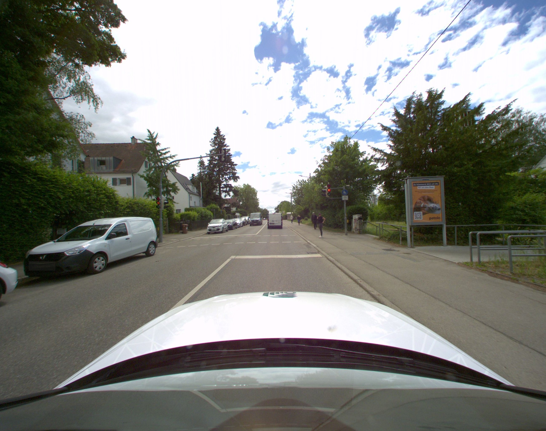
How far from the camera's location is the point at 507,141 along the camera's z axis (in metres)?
8.10

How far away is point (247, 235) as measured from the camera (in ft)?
55.7

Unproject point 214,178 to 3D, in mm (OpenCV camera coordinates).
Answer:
(-15222, -8627, 50137)

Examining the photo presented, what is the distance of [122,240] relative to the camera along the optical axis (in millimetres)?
7528

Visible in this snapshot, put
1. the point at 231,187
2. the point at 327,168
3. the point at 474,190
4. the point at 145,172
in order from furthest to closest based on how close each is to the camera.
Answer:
the point at 231,187
the point at 145,172
the point at 327,168
the point at 474,190

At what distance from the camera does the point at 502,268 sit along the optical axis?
503cm

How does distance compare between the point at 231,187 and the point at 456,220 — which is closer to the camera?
the point at 456,220

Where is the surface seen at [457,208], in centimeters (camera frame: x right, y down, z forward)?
(788, -24, 893)

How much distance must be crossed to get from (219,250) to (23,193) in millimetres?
7306

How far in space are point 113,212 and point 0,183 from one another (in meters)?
4.97

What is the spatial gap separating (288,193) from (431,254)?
59967 millimetres

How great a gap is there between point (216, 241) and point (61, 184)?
7874 mm

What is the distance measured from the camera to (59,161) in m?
10.6

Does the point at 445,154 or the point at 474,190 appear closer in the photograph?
the point at 445,154

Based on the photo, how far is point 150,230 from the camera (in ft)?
30.7

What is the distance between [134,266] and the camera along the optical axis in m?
7.12

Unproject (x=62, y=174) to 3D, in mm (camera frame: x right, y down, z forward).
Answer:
(-9826, -1811, 9368)

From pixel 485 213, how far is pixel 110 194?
18.6m

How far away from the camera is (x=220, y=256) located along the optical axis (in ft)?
26.1

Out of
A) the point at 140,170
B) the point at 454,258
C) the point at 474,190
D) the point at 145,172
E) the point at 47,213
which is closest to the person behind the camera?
the point at 454,258

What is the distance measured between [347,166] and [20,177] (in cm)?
1833

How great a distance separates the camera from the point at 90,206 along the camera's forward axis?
10.2 m

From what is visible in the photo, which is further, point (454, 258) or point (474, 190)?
point (474, 190)
